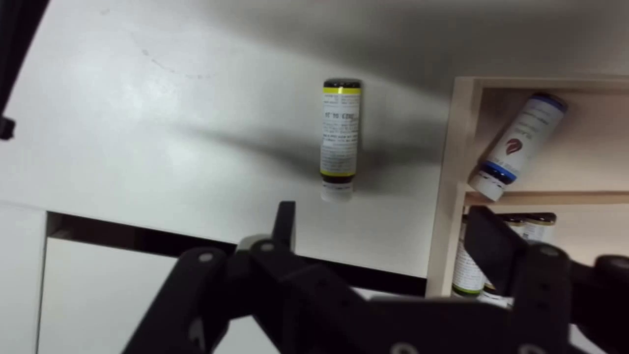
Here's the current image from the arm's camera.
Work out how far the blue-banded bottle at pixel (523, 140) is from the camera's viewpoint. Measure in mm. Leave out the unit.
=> 241
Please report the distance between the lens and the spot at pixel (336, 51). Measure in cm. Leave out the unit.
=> 23.3
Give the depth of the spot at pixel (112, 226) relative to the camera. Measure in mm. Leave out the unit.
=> 252
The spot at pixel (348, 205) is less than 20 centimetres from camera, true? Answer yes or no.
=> No
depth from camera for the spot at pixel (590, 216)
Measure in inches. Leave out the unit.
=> 11.4
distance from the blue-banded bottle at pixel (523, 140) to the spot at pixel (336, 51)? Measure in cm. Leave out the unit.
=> 13.8
